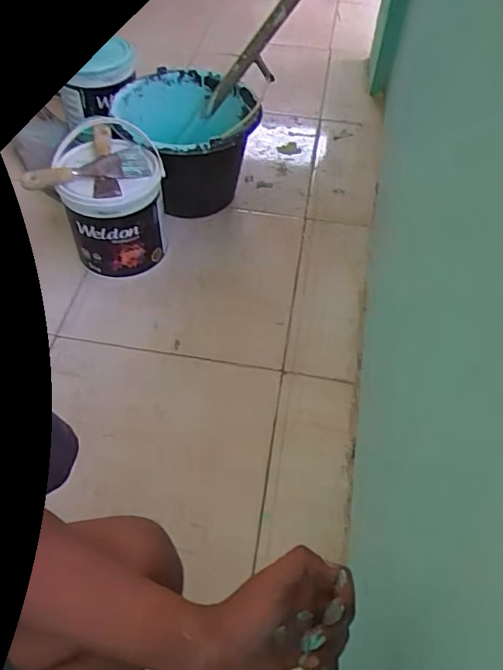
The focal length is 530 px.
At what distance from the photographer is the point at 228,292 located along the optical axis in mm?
1030

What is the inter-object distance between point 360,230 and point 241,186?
0.950 feet

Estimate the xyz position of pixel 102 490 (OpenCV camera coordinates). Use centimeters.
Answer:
(-21.3, 22.2, 75.0)

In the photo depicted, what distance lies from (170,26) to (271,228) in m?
0.487

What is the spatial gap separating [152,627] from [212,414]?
1.546ft

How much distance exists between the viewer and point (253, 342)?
94.5cm

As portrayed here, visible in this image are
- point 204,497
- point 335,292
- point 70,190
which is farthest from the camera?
point 335,292

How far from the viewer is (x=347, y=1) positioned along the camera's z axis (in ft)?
6.114

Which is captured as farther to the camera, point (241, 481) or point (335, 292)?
point (335, 292)

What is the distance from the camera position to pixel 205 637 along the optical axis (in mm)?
378

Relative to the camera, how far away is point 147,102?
44.39 inches

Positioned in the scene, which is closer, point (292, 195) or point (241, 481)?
point (241, 481)

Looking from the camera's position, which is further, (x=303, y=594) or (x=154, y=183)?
(x=154, y=183)

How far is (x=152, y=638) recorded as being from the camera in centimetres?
39.0

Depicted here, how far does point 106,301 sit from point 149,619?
2.709 ft

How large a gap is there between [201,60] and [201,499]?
95.4 cm

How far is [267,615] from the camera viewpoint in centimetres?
37.0

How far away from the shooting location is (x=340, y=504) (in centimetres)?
75.4

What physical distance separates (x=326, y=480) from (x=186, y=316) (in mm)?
426

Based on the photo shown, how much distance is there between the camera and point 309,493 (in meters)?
0.771

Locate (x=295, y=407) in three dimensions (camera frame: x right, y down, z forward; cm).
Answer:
(7.3, 11.8, 86.0)

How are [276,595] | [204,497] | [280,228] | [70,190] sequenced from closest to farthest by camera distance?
[276,595], [204,497], [70,190], [280,228]

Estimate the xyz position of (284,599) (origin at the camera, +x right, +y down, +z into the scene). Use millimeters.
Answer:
(24, 189, 376)
